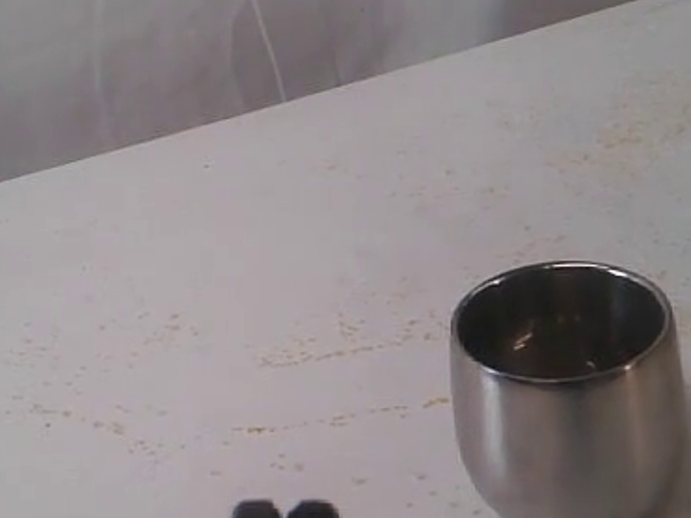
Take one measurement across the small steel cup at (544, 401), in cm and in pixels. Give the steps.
Physical span ≈ 7.0 cm
Endpoints: (453, 401), (682, 401)
Apparent span = 682 − 453 = 229 px
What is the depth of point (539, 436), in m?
0.282
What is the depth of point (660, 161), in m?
0.506
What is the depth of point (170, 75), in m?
0.780
